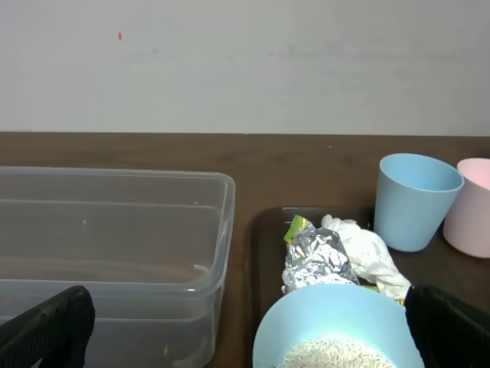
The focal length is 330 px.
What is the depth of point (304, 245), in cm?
29.9
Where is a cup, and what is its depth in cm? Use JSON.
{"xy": [427, 175], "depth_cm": 34.6}
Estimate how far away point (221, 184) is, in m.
0.284
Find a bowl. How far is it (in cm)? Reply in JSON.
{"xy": [327, 310], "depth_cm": 24.8}
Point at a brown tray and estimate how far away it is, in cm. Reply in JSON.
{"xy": [484, 281], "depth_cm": 31.5}
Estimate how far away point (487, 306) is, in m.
0.291
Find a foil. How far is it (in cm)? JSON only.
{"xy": [317, 265], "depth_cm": 29.4}
